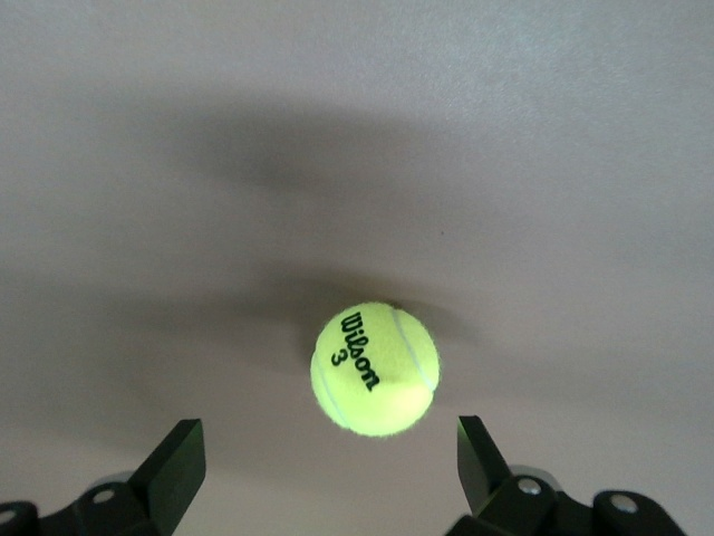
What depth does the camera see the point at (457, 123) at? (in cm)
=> 21.2 cm
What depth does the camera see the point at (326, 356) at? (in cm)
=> 21.5 cm
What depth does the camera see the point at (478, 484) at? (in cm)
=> 12.3 cm
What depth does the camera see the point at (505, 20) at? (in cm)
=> 19.4 cm
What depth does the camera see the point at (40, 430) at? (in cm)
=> 31.5 cm
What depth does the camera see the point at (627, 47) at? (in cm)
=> 19.3 cm
